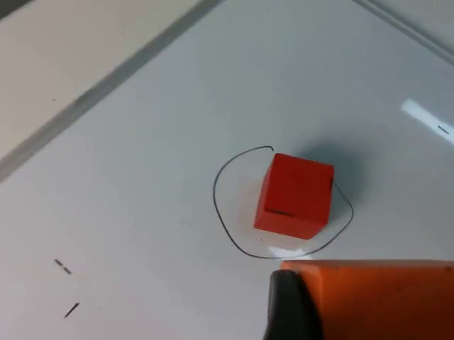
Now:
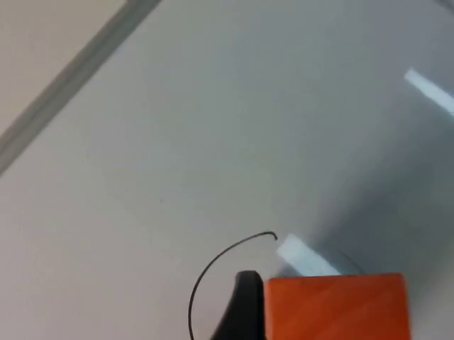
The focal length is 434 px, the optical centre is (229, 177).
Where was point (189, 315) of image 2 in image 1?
[213, 196]
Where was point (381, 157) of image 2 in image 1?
[347, 109]
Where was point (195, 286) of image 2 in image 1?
[218, 179]
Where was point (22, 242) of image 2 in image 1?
[107, 144]
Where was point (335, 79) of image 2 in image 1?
[319, 57]
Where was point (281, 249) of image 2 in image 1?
hidden
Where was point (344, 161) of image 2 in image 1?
[321, 110]
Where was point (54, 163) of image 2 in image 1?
[129, 97]
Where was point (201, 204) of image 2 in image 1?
[224, 130]
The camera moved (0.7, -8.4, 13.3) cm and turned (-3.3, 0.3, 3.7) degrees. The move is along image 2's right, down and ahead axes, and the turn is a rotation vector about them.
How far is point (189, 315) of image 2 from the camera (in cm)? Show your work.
In image 1: (213, 196)
Lens distortion: small
Without the rotation = (213, 196) rotated by (3.3, -0.3, -3.7) degrees = (211, 172)
Parallax in y = 172 − 315 = -143 px
Pixels from centre = 172 − 177 = -5 px
Depth = (focal length × move down − pixels from centre × move ahead) / parallax = (434 × (-8.4) − (-5) × 13.3) / (-143) = (-3645.6 − (-66.5)) / (-143) = -3579.1 / (-143) = 25.0 cm
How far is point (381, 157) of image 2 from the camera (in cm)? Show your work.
In image 1: (347, 109)
Lens distortion: small
Without the rotation = (347, 109) rotated by (3.3, -0.3, -3.7) degrees = (340, 76)
Parallax in y = 76 − 157 = -81 px
Pixels from centre = 76 − 177 = -101 px
Depth = (focal length × move down − pixels from centre × move ahead) / parallax = (434 × (-8.4) − (-101) × 13.3) / (-81) = (-3645.6 − (-1343.3)) / (-81) = -2302.3 / (-81) = 28.4 cm
